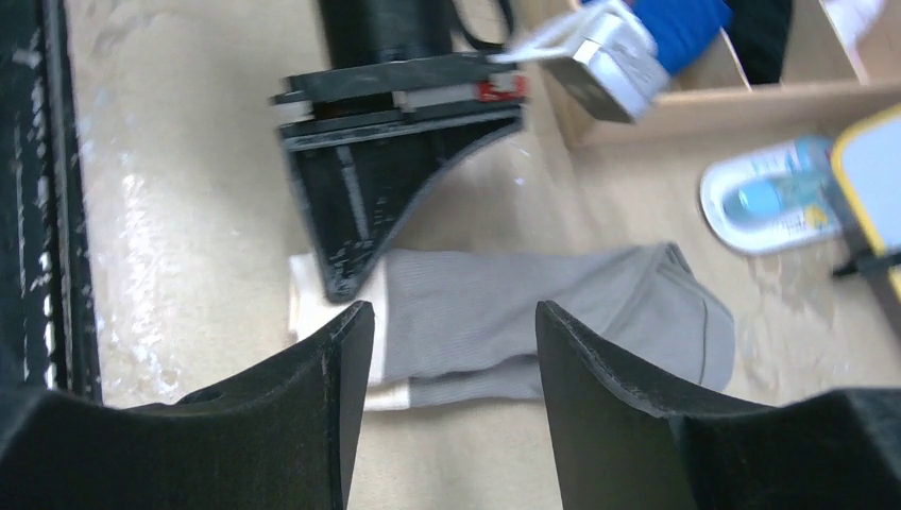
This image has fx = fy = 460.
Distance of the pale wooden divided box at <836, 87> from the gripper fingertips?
The pale wooden divided box at <836, 87> sits 34.2cm from the gripper's fingertips.
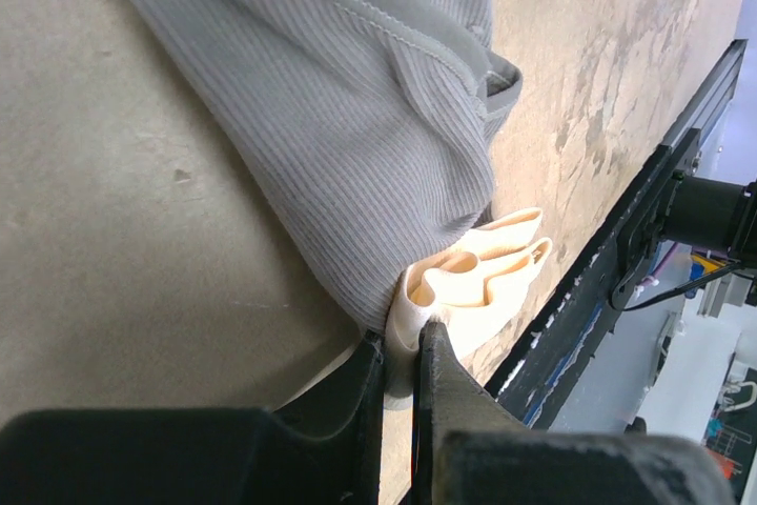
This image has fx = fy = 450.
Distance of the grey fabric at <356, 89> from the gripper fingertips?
The grey fabric at <356, 89> sits 7.8cm from the gripper's fingertips.
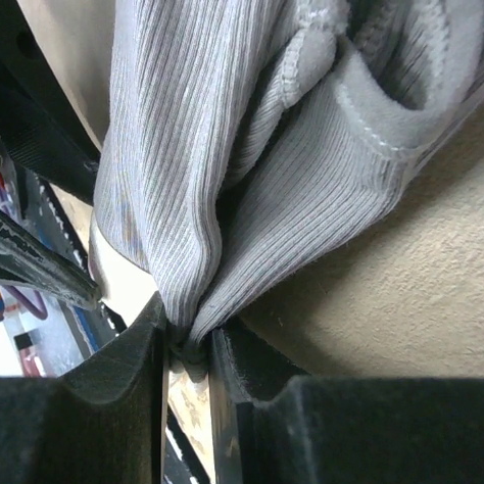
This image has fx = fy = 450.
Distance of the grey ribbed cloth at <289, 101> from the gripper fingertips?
The grey ribbed cloth at <289, 101> sits 8.5cm from the gripper's fingertips.
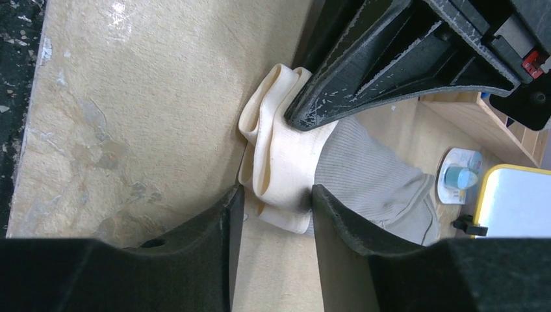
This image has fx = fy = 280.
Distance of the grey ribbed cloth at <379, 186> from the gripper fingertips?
The grey ribbed cloth at <379, 186> sits 11.6cm from the gripper's fingertips.
